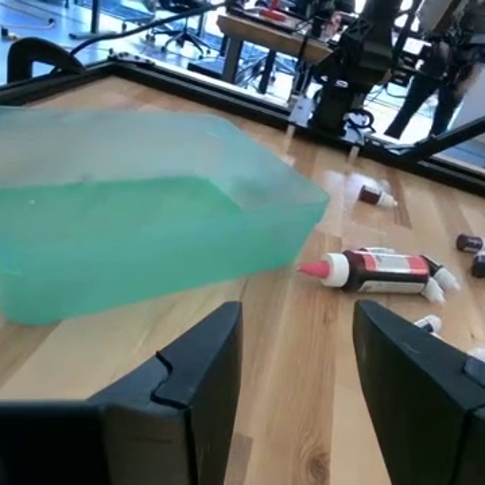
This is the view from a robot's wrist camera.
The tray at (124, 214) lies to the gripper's left.
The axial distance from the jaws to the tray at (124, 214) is 28 cm.
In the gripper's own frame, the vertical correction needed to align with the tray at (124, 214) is 5 cm down.
